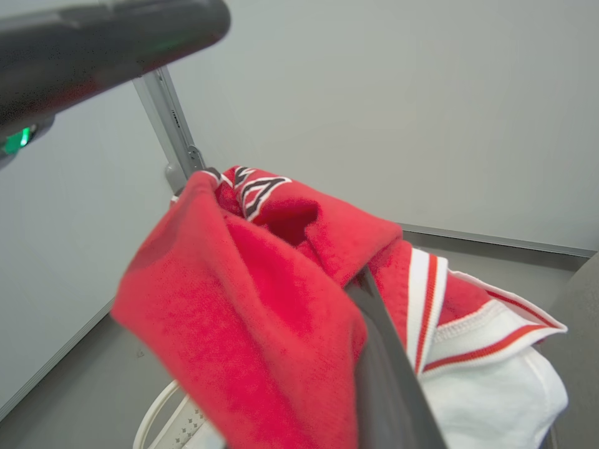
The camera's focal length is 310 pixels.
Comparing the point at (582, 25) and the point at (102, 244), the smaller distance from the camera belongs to the point at (582, 25).
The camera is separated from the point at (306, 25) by 52.5 cm.
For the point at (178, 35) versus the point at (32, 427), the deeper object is the point at (32, 427).
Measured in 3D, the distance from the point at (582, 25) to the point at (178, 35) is 56.6 cm.
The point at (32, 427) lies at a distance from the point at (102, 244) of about 33.4 cm.
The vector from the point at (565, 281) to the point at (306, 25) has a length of 71.9 cm.
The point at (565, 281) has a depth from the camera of 58.6 cm.
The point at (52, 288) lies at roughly 53.1 cm from the camera.
